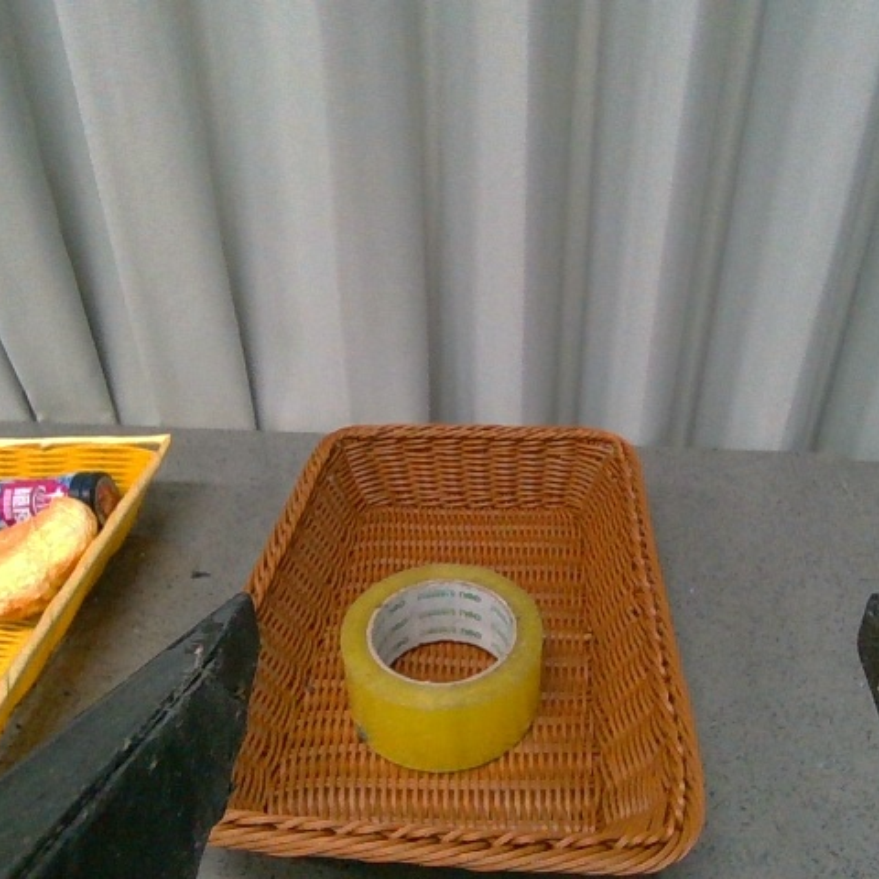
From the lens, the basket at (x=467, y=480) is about 58.9 cm away.
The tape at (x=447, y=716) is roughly 10.2 cm across.
